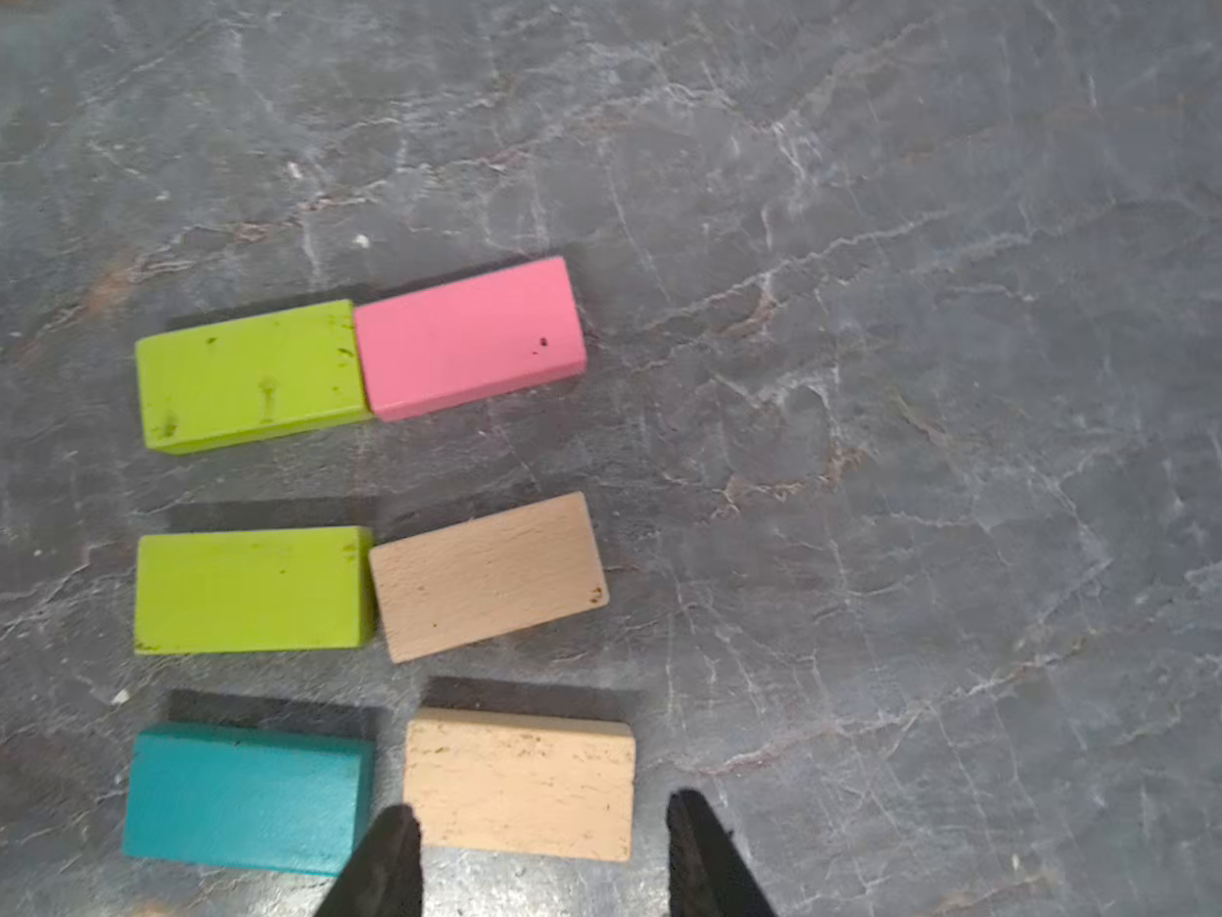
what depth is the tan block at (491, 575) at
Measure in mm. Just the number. 175
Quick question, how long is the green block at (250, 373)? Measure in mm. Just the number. 61
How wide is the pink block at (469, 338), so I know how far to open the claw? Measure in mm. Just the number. 31
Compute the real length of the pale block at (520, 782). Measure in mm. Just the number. 60
